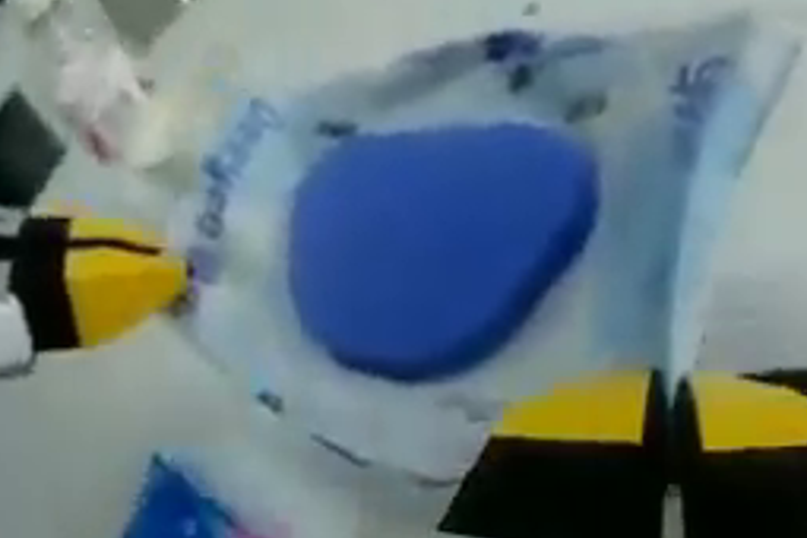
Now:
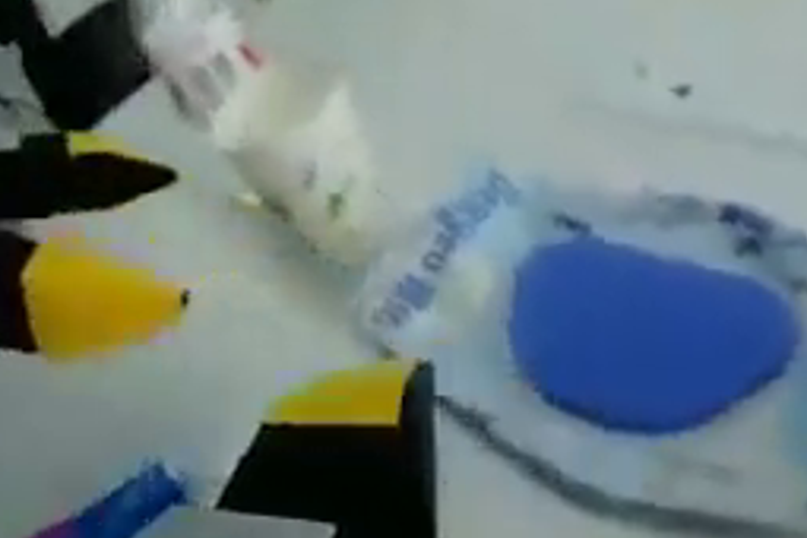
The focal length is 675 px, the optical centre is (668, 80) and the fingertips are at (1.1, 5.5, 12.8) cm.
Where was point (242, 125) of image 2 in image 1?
[157, 140]
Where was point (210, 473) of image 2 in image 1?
[206, 463]
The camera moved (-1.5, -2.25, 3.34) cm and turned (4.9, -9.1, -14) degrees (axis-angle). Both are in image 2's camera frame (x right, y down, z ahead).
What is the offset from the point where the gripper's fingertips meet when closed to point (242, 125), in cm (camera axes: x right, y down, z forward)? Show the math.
In image 1: (157, 140)
Lens distortion: too large to triangulate
Depth by eye ~ 26.5 cm
Right of the camera ~ -19.6 cm
Down from the camera ~ 2.1 cm
From the fingertips = (right, down, depth) - fingertips = (-19.6, 2.1, 26.5) - (1.1, 5.5, 12.8) = (-20.7, -3.4, 13.7) cm
Between the fingers? no
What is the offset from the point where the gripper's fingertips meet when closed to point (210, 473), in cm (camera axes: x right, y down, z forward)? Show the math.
In image 1: (206, 463)
Lens distortion: too large to triangulate
Depth by eye ~ 18.8 cm
Right of the camera ~ -18.3 cm
Down from the camera ~ 15.8 cm
From the fingertips = (right, down, depth) - fingertips = (-18.3, 15.8, 18.8) - (1.1, 5.5, 12.8) = (-19.4, 10.3, 6.0) cm
Between the fingers? no
